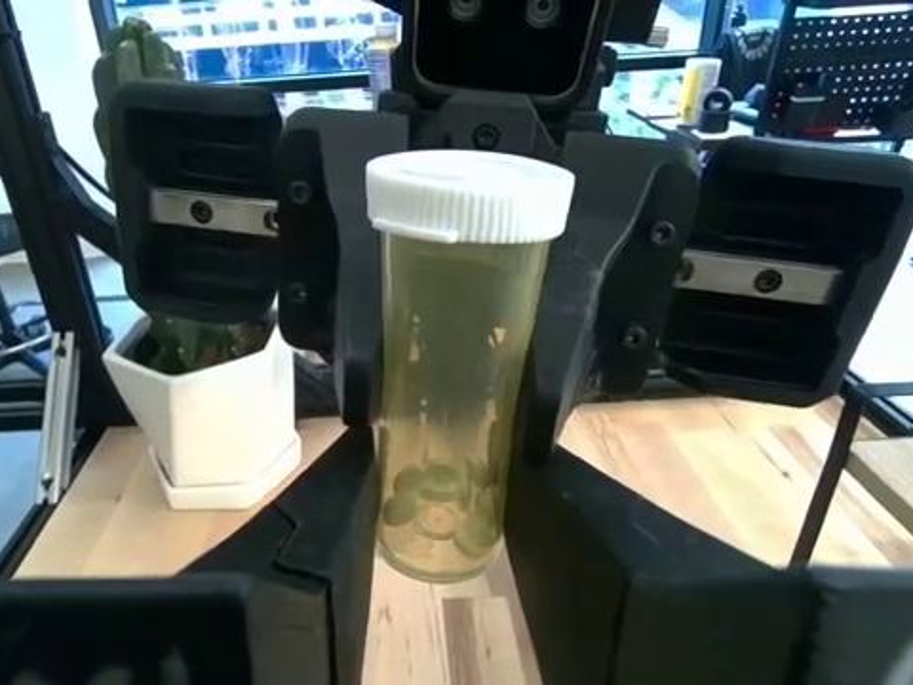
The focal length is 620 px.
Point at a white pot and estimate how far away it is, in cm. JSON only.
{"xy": [212, 411], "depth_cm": 45.2}
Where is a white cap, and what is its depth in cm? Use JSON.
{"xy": [449, 196], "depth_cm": 7.8}
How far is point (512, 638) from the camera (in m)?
0.390
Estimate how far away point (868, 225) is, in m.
0.138
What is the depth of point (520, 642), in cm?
38.7
